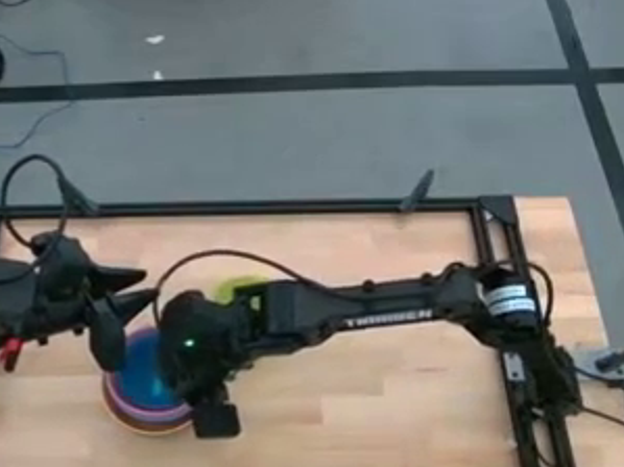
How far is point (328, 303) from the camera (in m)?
0.714
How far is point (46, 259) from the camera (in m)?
0.709
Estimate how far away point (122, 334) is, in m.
0.686
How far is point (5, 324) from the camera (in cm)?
65.1
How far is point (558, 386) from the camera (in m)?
0.889
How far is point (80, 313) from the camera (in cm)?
72.9
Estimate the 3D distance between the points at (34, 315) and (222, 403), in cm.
26.2
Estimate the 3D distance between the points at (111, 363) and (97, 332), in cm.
4.0
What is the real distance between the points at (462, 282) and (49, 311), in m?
0.435
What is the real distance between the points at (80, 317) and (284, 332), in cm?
22.5
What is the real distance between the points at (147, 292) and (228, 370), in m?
0.140
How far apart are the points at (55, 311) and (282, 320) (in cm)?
24.4
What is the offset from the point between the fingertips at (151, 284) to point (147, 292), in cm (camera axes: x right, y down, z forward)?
-0.2, 1.0, -2.6
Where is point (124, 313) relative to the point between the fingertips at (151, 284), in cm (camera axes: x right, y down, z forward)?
-2.7, 3.4, -3.6
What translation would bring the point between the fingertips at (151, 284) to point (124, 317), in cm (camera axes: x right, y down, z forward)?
-2.7, 3.9, -3.5
